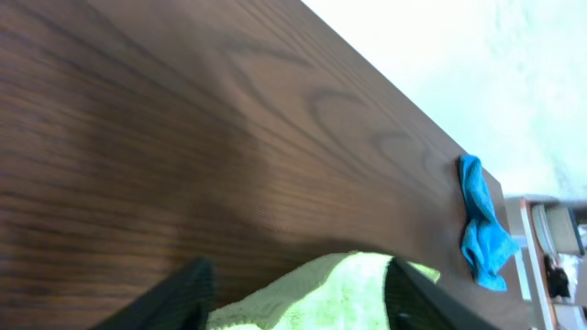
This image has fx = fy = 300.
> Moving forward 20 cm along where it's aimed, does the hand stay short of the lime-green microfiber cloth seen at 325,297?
nope
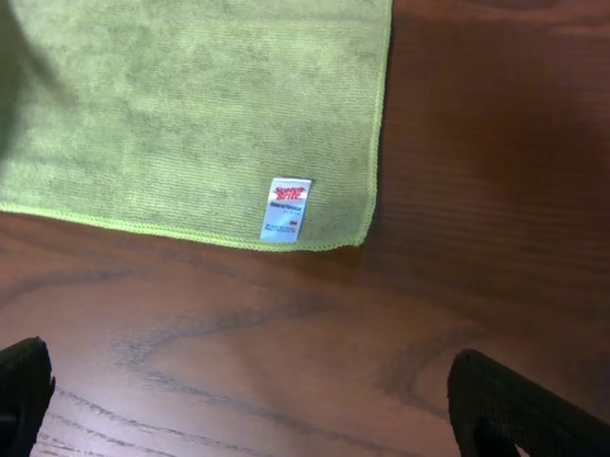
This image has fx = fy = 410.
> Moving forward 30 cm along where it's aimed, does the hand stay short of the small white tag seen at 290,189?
nope
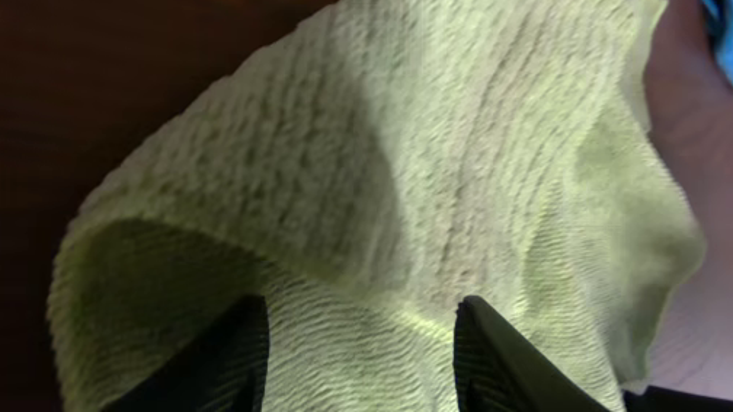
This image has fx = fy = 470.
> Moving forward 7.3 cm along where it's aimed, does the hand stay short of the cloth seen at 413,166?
nope
